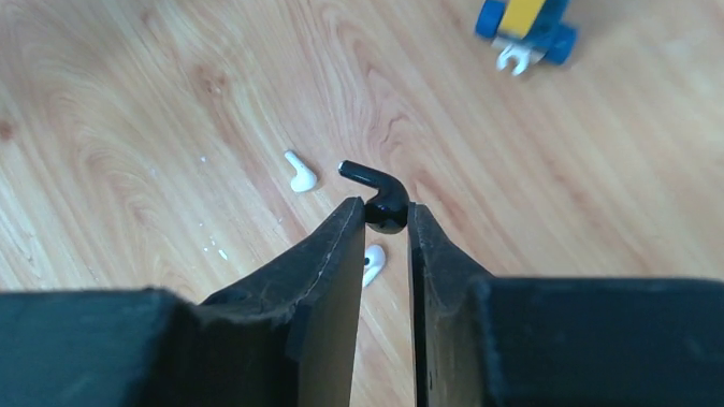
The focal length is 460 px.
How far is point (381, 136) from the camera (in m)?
0.324
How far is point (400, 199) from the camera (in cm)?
15.2
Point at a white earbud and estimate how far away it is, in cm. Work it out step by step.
Location: (375, 255)
Endpoints: (373, 279), (376, 245)
Span in pixels = √((376 - 373)² + (279 - 245)²) = 34 px
Real span ≈ 2.4 cm
Depth = focal length · real span / span in pixels = 460 · 2.4 / 34 = 32.5 cm
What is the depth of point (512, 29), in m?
0.262
